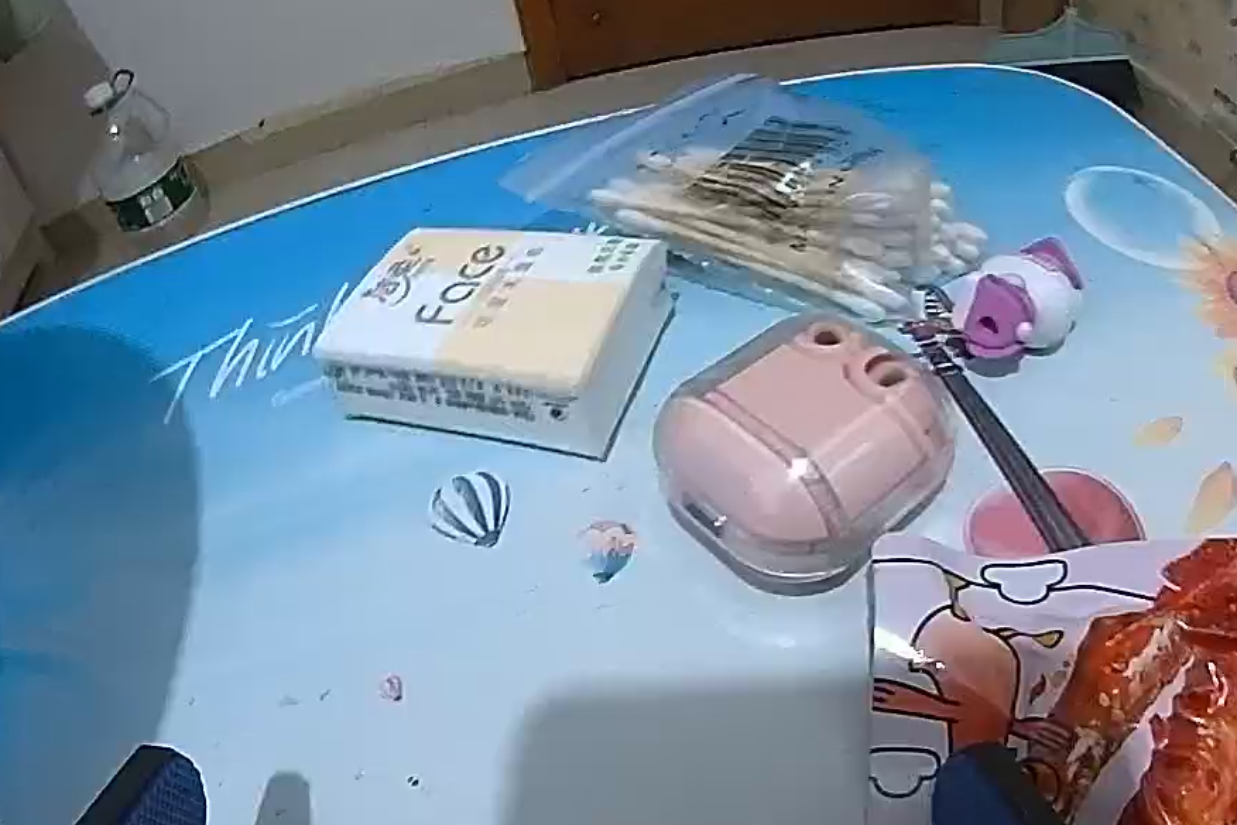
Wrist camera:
Suppose a coordinate system puts the toy at a higher x than the tissue pack. Toward which image side, right or left, does x increase?
Answer:
right
Sweeping across the image from its left edge, which of the tissue pack or the toy would the gripper draw level with first?
Answer:
the tissue pack
